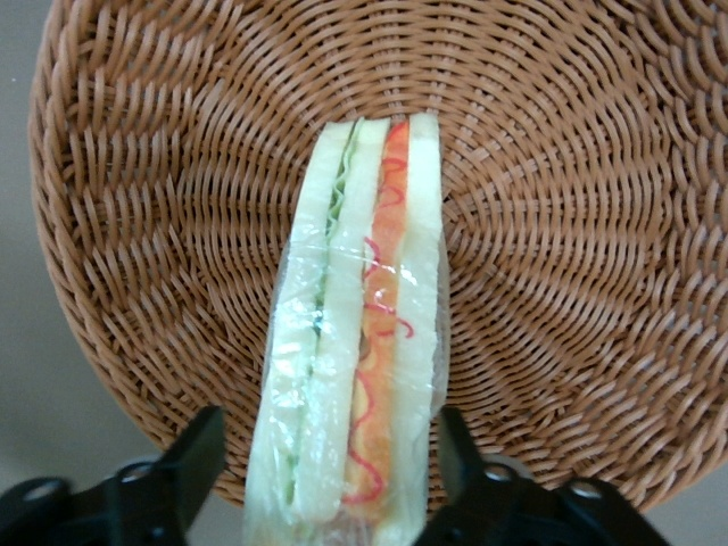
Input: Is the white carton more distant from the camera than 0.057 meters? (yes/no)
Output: This photo doesn't show any white carton.
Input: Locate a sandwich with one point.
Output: (352,342)
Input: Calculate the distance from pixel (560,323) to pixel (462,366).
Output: 0.050 meters
